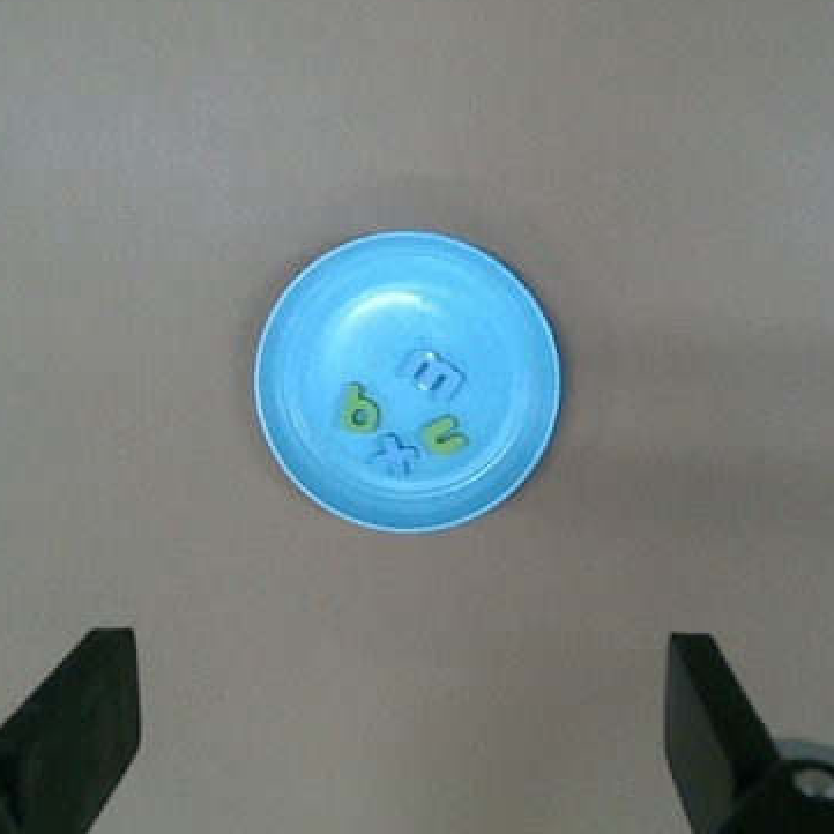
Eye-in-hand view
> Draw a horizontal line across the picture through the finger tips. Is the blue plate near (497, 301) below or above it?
Above.
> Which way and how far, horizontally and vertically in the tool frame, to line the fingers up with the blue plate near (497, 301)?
3.6cm right, 5.3cm up.
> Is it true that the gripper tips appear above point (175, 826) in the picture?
Yes.
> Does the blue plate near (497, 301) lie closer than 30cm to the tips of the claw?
No.
